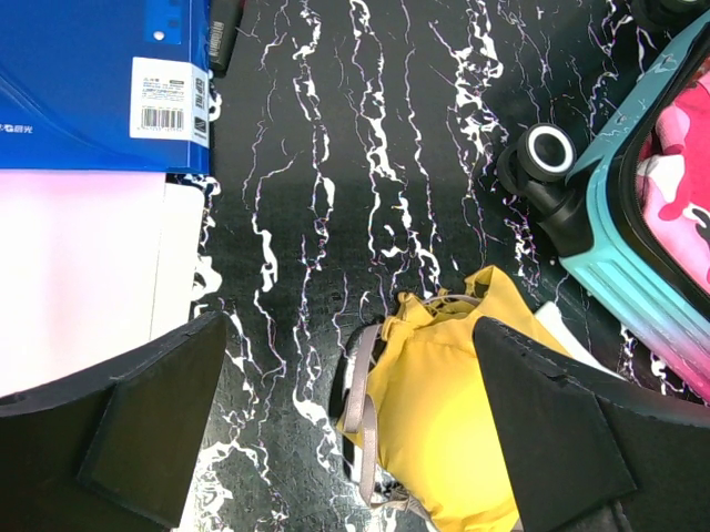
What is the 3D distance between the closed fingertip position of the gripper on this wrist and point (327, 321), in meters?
0.219

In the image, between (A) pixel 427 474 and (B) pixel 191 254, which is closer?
(A) pixel 427 474

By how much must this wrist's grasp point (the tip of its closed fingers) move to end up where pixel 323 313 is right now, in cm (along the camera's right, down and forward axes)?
(-2.6, 1.7, 21.7)

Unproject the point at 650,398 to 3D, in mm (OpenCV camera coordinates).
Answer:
(55, 24, 80)

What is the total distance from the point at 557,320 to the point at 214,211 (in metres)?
0.325

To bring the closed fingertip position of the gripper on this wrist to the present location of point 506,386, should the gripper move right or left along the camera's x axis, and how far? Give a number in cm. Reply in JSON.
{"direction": "right", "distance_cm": 4.4}

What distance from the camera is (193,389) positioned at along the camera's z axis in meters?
0.119

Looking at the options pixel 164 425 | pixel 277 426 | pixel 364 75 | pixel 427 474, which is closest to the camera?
pixel 164 425

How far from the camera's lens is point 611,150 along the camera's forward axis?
345 millimetres

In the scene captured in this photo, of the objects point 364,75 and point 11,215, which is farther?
point 364,75

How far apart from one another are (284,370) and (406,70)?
1.013 ft

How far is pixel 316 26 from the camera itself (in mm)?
414

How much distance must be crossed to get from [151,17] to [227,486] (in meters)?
0.379

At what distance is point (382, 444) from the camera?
0.331m

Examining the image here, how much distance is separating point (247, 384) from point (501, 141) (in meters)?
0.333

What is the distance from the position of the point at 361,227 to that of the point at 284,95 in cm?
14.1

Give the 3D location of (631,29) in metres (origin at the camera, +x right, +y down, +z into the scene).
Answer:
(0.320, -0.280, 0.497)

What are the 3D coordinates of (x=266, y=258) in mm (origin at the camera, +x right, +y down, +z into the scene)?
(-76, -9, 365)

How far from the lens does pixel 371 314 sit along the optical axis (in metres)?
0.375

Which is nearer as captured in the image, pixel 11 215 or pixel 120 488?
pixel 120 488

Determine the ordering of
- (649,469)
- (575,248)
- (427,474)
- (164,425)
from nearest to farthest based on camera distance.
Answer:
(649,469)
(164,425)
(427,474)
(575,248)

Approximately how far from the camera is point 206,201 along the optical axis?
363mm

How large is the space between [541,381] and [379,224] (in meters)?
0.301

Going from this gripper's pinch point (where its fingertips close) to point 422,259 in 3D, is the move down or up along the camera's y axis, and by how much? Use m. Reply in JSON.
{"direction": "up", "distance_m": 0.028}

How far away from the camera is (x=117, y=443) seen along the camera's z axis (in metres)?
0.081

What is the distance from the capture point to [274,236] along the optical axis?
1.212 feet

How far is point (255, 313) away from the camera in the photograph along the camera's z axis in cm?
35.5
